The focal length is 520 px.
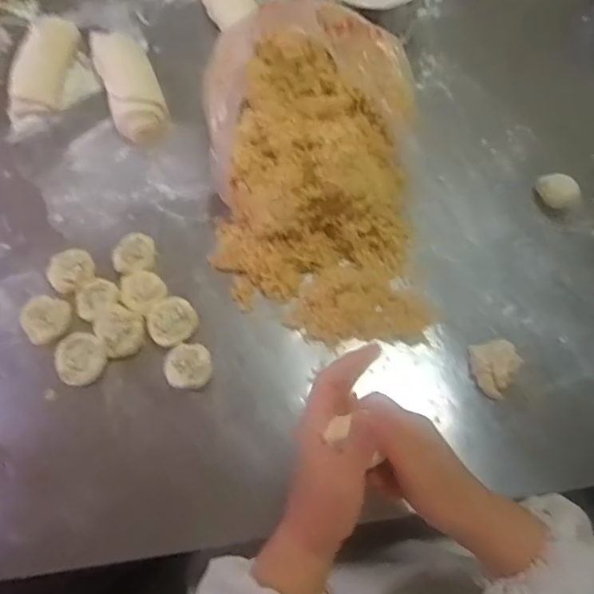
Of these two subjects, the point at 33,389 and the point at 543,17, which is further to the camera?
the point at 543,17

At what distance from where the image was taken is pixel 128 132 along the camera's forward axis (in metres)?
0.675

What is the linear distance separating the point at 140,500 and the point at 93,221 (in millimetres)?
338

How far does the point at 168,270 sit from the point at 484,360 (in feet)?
1.204

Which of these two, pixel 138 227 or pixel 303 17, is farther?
pixel 138 227

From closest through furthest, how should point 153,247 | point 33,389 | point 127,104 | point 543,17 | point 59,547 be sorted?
point 59,547 → point 33,389 → point 153,247 → point 127,104 → point 543,17

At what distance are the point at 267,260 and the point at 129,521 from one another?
301mm

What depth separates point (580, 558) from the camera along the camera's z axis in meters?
0.347

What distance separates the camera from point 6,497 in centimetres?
51.3

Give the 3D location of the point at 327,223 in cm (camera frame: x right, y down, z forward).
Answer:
(3.5, -8.3, 58.5)

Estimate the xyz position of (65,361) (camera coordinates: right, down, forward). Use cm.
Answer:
(-24.4, 6.8, 54.2)

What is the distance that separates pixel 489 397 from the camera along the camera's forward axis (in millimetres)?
532

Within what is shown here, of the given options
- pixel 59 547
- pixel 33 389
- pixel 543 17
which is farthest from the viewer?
pixel 543 17

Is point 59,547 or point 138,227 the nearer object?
point 59,547

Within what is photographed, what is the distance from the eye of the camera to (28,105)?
0.702 m

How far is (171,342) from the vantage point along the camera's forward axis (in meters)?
0.556

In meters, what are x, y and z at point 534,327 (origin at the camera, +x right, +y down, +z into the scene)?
(0.261, 0.034, 0.566)

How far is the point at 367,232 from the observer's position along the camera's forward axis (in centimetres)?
59.0

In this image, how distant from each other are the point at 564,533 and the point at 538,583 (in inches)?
1.57

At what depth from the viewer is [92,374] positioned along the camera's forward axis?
0.549m

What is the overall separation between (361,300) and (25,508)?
0.399m

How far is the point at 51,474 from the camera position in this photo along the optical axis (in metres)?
0.522

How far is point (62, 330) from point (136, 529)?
0.225m
